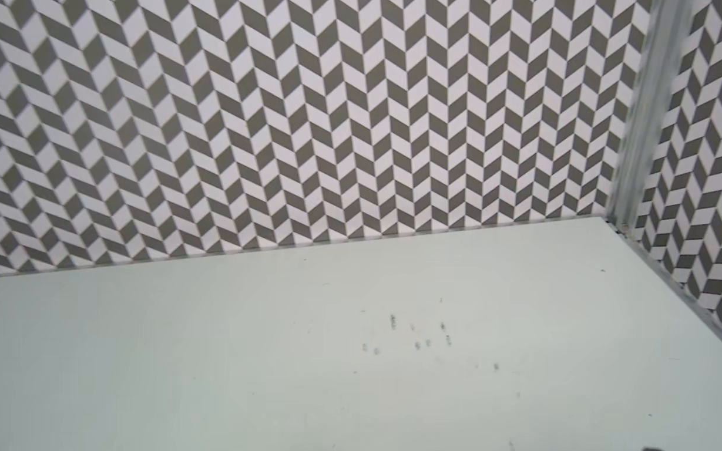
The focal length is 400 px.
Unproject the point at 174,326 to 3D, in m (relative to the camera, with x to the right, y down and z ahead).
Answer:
(-0.189, 0.102, 0.436)

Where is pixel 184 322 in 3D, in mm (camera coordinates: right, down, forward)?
(-180, 100, 439)

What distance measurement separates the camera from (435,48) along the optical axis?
0.465 m

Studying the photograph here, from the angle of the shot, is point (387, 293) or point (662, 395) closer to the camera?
point (662, 395)

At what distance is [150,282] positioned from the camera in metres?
0.512

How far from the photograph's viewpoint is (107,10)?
0.473 metres

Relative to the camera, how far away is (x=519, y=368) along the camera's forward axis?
0.318 m

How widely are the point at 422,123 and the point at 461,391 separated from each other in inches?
12.51

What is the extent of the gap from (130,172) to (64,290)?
0.153 meters

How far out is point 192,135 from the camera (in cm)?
52.5

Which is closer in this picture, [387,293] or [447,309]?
[447,309]

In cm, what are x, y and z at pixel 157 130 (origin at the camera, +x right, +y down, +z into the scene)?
(-23.7, -10.2, 52.6)

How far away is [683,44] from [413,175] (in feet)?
1.138

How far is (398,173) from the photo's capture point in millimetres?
533

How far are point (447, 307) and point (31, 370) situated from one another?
0.404 metres

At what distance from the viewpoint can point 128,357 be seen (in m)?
0.408

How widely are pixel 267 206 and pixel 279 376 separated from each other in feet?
0.853

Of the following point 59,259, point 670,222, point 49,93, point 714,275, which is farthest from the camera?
point 59,259

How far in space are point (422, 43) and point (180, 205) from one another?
0.369 metres

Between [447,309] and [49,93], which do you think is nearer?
[447,309]

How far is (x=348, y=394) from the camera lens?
1.068 feet

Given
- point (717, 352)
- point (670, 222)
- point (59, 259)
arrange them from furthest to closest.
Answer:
point (59, 259)
point (670, 222)
point (717, 352)

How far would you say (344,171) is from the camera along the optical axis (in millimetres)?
535
